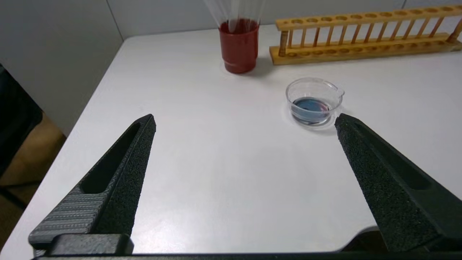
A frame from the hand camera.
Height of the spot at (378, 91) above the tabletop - 0.0 cm
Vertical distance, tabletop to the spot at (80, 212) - 21.9 cm
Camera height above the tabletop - 28.2 cm
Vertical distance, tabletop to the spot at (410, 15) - 8.5 cm
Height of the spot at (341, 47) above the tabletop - 1.6 cm
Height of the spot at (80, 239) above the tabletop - 22.1 cm
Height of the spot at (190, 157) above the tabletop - 0.0 cm
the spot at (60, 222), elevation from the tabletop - 22.0 cm
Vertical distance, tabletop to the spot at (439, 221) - 21.4 cm
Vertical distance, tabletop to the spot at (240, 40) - 7.5 cm
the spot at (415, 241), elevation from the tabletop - 20.5 cm
